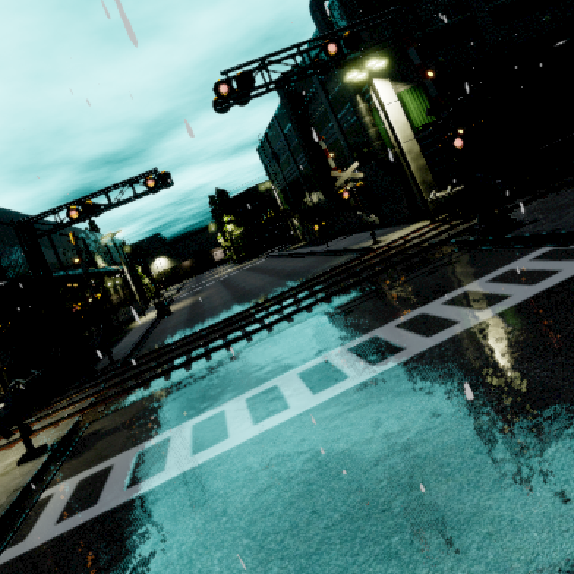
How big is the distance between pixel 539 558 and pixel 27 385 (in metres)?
21.6

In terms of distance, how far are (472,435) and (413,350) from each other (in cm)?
378

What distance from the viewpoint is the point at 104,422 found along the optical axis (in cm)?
1561

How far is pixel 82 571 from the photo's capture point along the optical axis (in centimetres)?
750

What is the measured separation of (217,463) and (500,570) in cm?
556

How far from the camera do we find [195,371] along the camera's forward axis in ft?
55.3

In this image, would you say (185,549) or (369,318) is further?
(369,318)

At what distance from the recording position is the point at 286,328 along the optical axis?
1736 cm

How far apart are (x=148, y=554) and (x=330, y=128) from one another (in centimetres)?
3489

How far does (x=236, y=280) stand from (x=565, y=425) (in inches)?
1852

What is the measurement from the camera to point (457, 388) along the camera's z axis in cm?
802

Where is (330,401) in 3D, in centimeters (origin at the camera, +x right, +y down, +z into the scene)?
(82, 218, 964)

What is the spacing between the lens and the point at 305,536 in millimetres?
6136

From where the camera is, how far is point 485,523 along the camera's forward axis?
5.17 metres

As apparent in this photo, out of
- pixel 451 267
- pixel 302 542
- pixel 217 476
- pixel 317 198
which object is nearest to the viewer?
pixel 302 542

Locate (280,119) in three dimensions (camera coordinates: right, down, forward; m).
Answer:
(-0.76, -18.41, 49.06)

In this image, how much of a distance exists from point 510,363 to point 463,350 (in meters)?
1.29

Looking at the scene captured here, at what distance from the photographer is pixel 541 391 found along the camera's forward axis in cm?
696

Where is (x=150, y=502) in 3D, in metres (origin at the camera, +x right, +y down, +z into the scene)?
(-2.43, 3.71, 8.73)

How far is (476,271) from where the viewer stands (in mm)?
14276

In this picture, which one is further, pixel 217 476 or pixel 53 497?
pixel 53 497

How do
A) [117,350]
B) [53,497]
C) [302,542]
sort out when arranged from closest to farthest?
[302,542] → [53,497] → [117,350]

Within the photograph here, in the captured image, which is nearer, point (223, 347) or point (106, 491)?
point (106, 491)
